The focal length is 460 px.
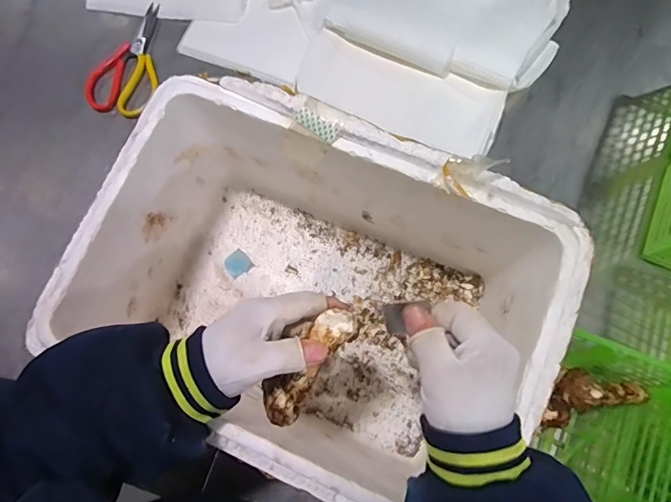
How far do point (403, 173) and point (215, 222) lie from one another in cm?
30.6

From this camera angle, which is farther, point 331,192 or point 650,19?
point 650,19

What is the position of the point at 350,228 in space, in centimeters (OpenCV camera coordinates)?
(2.0, -3.0, 62.3)

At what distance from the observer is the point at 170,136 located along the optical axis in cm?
45.8

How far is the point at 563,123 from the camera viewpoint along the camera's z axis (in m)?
0.696

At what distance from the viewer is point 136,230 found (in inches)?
18.42

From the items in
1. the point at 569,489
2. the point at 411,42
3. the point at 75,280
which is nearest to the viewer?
the point at 569,489

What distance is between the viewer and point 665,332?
0.624 meters

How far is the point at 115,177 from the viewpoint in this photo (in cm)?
42.3

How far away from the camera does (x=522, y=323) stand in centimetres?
43.4

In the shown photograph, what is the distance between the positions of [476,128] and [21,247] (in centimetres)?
69.6

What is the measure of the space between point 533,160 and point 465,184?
1.077ft

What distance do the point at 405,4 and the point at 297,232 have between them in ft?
1.261

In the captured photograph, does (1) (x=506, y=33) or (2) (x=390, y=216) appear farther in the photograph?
(1) (x=506, y=33)

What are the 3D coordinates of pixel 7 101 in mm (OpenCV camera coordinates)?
(-514, -235, 698)

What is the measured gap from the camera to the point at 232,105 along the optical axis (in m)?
0.439

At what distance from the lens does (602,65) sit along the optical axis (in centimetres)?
71.8

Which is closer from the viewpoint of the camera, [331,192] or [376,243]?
[331,192]

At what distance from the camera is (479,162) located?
1.330 ft

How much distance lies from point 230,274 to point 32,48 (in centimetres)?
51.5

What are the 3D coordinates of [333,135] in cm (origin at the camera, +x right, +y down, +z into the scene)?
(-0.2, -10.6, 42.3)

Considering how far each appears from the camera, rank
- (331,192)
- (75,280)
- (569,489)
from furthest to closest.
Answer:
(331,192) → (75,280) → (569,489)

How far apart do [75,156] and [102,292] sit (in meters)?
0.352
